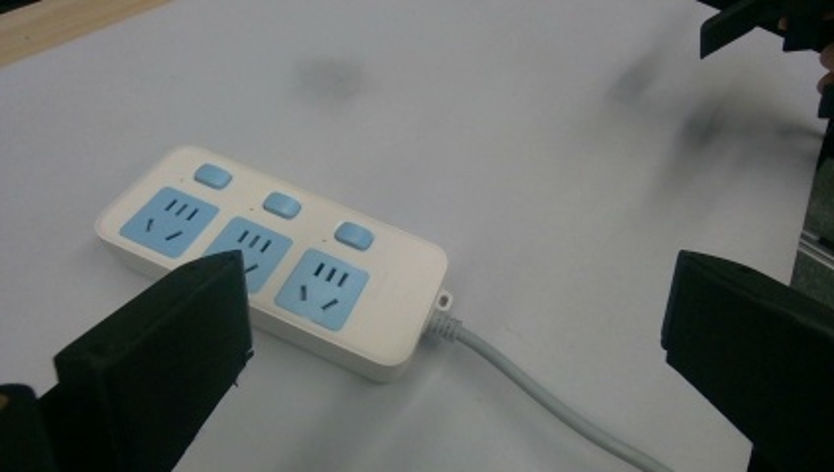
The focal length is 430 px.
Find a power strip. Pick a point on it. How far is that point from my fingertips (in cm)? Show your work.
Where the fingertips would meet: at (453, 264), depth ~ 11.4 cm
Power strip: at (345, 276), depth ~ 20.8 cm
Forward = object depth - fingertip depth = 20.8 - 11.4 = 9.4 cm
Right of the fingertips ~ -4.5 cm
Down from the fingertips ~ 1.2 cm
Straight-line distance = sqrt(forward**2 + right**2 + down**2) = sqrt(9.4**2 + (-4.5)**2 + 1.2**2) = 10.5 cm
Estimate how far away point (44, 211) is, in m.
0.24
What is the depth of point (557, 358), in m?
0.23
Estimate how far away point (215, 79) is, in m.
0.31
